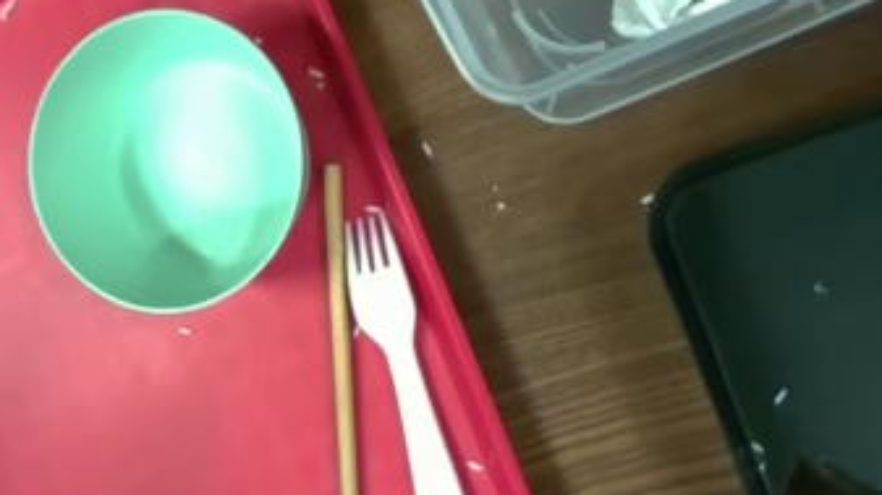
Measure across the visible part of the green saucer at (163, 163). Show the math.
Real size ≈ 11.1 cm
Edge pixels: (41, 217), (291, 103)
Size in pixels = √((291 − 41)² + (217 − 103)²) = 275 px
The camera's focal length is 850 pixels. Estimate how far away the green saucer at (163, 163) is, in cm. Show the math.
Distance from the camera = focal length × real size / size in pixels = 850 × 11.1 / 275 = 34.3 cm
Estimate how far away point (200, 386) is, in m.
0.38
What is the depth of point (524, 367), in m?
0.35
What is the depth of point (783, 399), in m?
0.32
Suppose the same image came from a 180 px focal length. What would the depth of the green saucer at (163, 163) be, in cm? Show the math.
Distance from the camera = focal length × real size / size in pixels = 180 × 11.1 / 275 = 7.3 cm
